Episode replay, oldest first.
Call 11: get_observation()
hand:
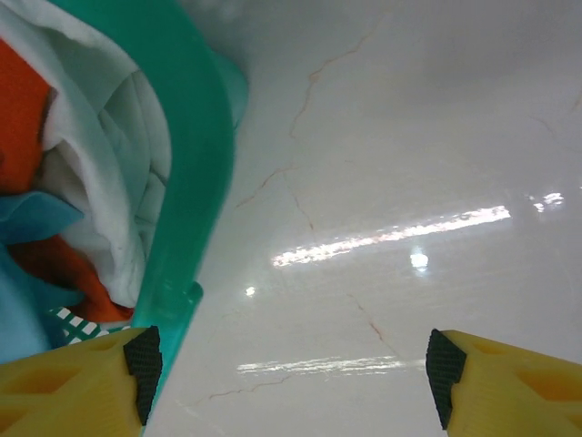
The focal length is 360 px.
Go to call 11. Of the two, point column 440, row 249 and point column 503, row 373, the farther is point column 440, row 249.
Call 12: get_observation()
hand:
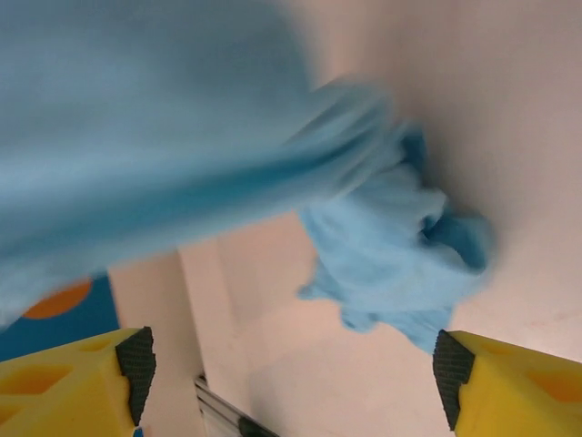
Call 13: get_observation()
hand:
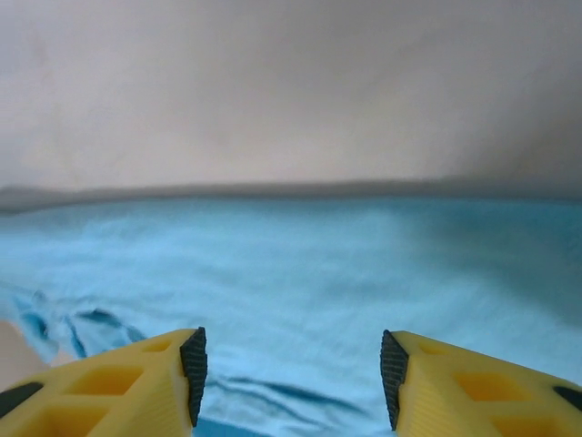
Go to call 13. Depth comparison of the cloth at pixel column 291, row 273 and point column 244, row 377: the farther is point column 244, row 377.
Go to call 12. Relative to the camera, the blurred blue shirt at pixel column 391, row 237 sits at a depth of 0.226 m.
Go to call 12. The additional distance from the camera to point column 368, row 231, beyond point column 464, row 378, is 0.154 m.
